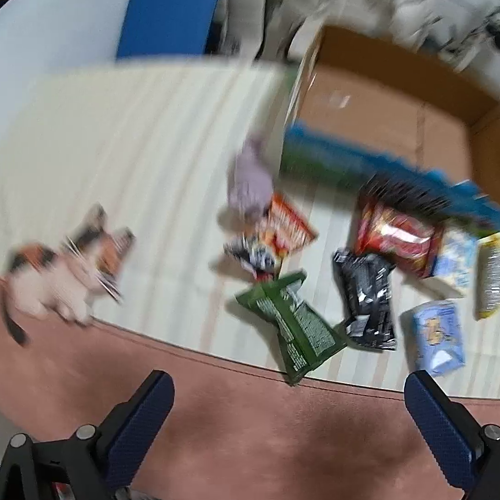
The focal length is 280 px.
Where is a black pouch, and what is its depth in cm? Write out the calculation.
Position in the image: (366, 299)
Edge pixels: (363, 254), (365, 350)
Size in the image = √((365 − 363)² + (350 − 254)²) = 96 px
True size ≈ 10.9 cm
Depth = focal length × true size ÷ size in the image = 280 × 10.9 ÷ 96 = 31.8 cm
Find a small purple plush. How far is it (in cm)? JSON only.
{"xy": [250, 184], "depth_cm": 30.7}
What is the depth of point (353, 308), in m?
0.30
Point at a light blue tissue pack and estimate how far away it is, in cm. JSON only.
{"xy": [439, 336], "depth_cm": 31.4}
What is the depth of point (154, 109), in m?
0.31
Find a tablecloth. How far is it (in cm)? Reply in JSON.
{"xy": [112, 130], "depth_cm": 29.8}
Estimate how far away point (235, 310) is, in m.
0.29
